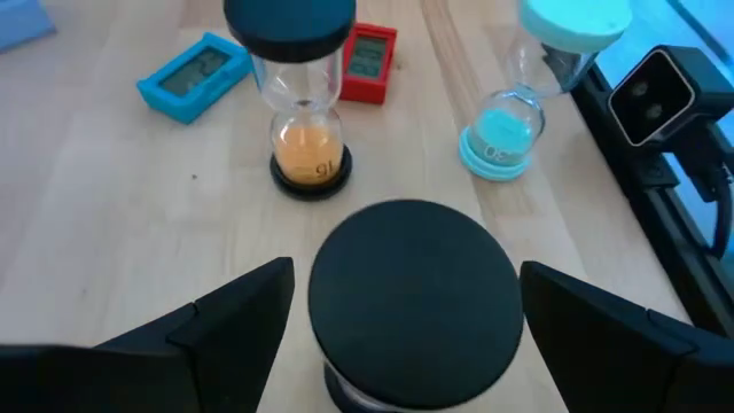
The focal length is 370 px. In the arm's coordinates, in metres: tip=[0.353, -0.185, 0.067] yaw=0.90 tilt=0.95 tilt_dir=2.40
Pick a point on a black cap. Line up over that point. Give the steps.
Black cap: pixel (289, 30)
Where the gripper would land: (378, 340)
Gap right in the picture ≈ -0.040 m
Gap up in the picture ≈ 0.072 m
Picture right, in the arm's axes = (cos(yaw), sin(yaw)) = (cos(0.90), sin(0.90)) = (0.622, 0.783)
Picture up, in the arm's axes = (-sin(yaw), cos(yaw)) = (-0.783, 0.622)
Move = gap right × picture right + gap up × picture up = -0.040 × (0.622, 0.783) + 0.072 × (-0.783, 0.622) = (-0.081, 0.013) m
New position = tip + move = (0.353, -0.185) + (-0.081, 0.013) = (0.272, -0.172) m
Distance to move = √((-0.081)² + 0.013²) = 0.082 m
Lined up already (within 0.02 m)? 0.082 ≥ 0.02, so no
